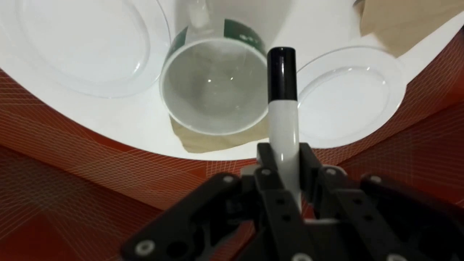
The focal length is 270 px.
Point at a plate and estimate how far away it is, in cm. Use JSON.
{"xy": [352, 84], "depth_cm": 37.8}
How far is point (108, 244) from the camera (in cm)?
88.1
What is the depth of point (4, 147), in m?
0.786
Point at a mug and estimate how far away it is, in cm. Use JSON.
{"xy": [213, 78], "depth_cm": 33.6}
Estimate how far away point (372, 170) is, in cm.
89.6
